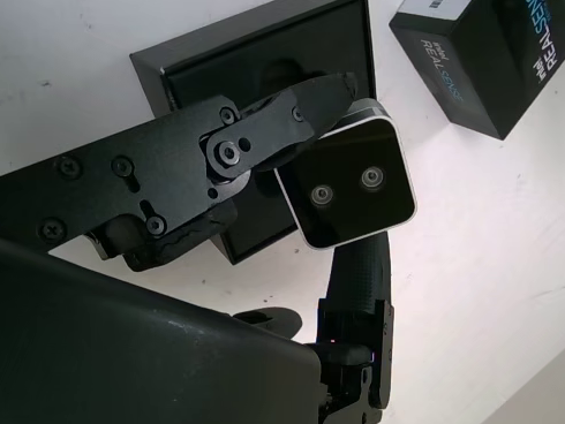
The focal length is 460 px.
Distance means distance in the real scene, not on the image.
> what is distance between the point at 293,307 and the point at 432,349
Answer in a sentence.
A string stretched from the point at 293,307 to the point at 432,349 would measure 20.2 centimetres.
> Which is the more faraway one, the point at 249,4 or the point at 480,212? Answer in a sentence.
When the point at 249,4 and the point at 480,212 are compared by camera distance, the farther is the point at 480,212.
> Could you estimate how far the point at 432,349 is from the camera? Answer in a sentence.
The camera sees the point at 432,349 at a depth of 42.1 centimetres.
> How far away from the viewer does the point at 415,309 sit? Answer in a sentence.
The picture puts the point at 415,309 at a depth of 37.1 centimetres.
> From where this photo was taken, how far away is the point at 520,173? Answer in a sentence.
The point at 520,173 has a depth from the camera of 36.7 centimetres.
> What's the camera depth reading for the point at 293,307? Answer in a sentence.
The point at 293,307 sits 28.8 centimetres from the camera.
> Tell me the distance from the viewpoint to the point at 539,83. Answer in a sentence.
Seen from the camera, the point at 539,83 lies at a depth of 25.5 centimetres.
> Estimate how far the point at 249,4 lies from the point at 520,173 in the physical scene. Answer in a sentence.
The vector from the point at 520,173 to the point at 249,4 has a length of 27.7 centimetres.
